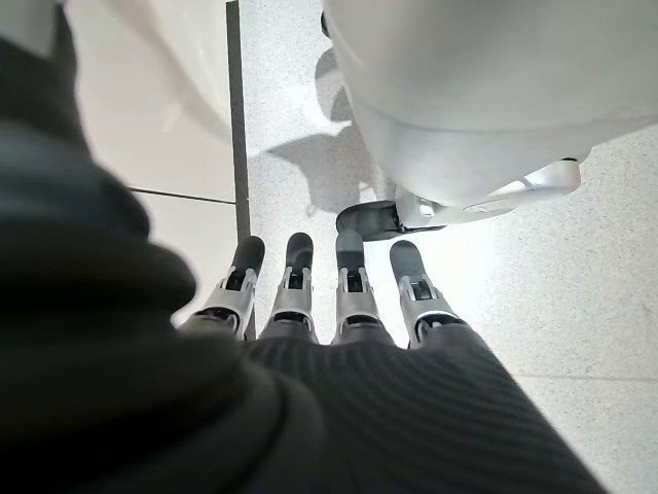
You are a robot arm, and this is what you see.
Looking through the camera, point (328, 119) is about 50.5 cm away.
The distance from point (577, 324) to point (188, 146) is 57.9 cm.
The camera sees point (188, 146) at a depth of 36.6 cm.
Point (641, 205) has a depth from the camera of 40.6 cm.
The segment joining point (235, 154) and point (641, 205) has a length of 58.0 cm.
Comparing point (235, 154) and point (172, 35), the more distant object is point (235, 154).
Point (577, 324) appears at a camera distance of 42.8 cm.
